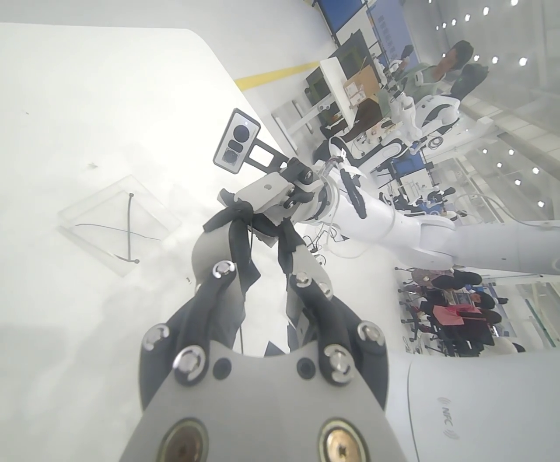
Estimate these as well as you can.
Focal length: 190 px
What is the Euclidean distance between the spot at pixel (148,116) and the spot at pixel (481,124) in m? Return JSON.
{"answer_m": 6.388}
What is the Euclidean distance between the spot at pixel (273,435) and the spot at pixel (464,112) in m? Return JSON.
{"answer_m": 6.824}
What is the Euclidean distance between the spot at pixel (222,55) and the spot at pixel (145,397) in m? Return JSON.
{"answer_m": 2.343}
From the camera's point of view, is the spot at pixel (464,112) more than 7.9 m away? Return JSON.
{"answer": false}
Between the spot at pixel (481,124) and the spot at pixel (148,116), what's closest to the camera? Return JSON.
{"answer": "spot at pixel (148,116)"}
What's the camera's distance to the spot at pixel (145,397) in m? Return JSON.
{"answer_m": 0.057}
Relative to the camera, is the spot at pixel (179,77) farther off than the spot at pixel (273,435)? Return JSON.
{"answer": true}
Along the viewing direction, how far away is the spot at pixel (222,55) in m? Return JSON.
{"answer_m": 1.734}
